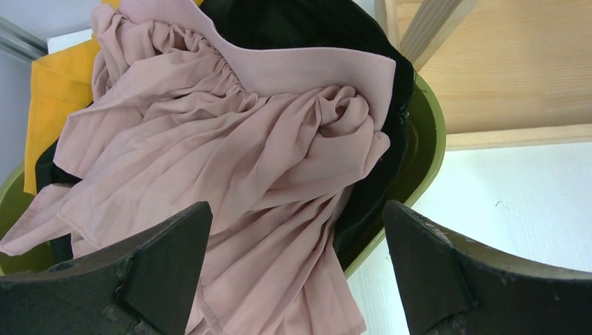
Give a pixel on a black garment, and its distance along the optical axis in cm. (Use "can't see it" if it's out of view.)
<306, 27>, 22 cm
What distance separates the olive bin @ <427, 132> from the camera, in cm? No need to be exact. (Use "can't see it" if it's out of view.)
27 cm
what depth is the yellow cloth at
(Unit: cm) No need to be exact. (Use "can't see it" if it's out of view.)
25 cm
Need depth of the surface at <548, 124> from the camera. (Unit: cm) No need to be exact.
40 cm
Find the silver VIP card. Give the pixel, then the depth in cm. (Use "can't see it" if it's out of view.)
can't see it
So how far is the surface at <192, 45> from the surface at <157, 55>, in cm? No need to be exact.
3 cm
